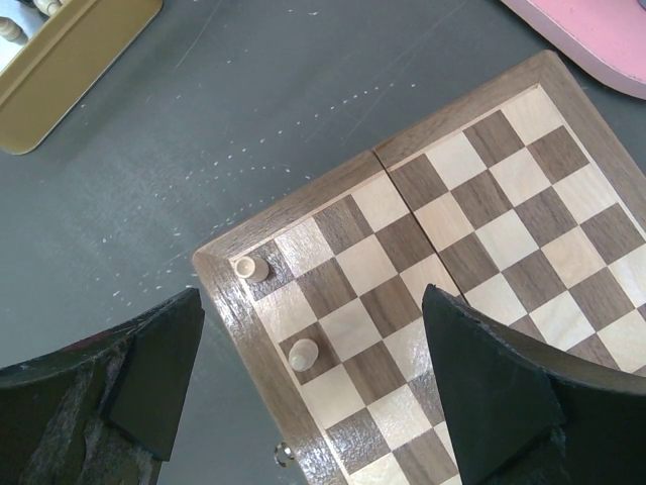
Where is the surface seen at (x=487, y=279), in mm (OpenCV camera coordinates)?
(104, 21, 251)

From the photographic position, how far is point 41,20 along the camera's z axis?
1.052ft

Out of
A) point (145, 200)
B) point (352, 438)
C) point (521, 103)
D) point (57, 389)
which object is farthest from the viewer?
point (145, 200)

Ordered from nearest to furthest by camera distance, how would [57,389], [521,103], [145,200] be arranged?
[57,389], [521,103], [145,200]

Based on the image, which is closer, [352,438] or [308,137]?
[352,438]

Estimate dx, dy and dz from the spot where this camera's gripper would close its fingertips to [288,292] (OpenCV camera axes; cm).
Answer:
(-1.9, 1.0, 11.0)

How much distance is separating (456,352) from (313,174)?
8.01 inches

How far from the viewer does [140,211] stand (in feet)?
0.981

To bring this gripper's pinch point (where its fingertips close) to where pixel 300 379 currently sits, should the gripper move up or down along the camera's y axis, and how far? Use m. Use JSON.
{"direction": "down", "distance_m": 0.065}

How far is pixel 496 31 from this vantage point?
0.979ft

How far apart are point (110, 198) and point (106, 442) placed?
0.261 meters

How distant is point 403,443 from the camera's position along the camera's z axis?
0.242 metres

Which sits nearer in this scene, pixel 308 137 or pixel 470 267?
pixel 470 267

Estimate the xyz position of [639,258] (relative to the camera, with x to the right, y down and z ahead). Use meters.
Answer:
(0.200, 0.008, 0.247)

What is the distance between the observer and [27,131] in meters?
0.295

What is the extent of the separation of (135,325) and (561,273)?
0.247 metres

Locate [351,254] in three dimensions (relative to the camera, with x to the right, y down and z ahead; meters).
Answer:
(0.019, 0.005, 0.259)

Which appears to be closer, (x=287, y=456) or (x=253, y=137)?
(x=287, y=456)

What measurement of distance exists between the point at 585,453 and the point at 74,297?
0.325 m

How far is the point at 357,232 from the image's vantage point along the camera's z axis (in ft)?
0.854

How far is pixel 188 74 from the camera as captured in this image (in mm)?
311

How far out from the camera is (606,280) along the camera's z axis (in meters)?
0.246

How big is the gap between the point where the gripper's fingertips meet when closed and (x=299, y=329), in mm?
112

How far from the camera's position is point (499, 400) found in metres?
0.088

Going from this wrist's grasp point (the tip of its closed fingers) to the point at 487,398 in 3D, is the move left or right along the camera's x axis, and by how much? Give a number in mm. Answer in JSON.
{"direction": "right", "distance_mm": 43}

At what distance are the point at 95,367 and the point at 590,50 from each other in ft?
1.092
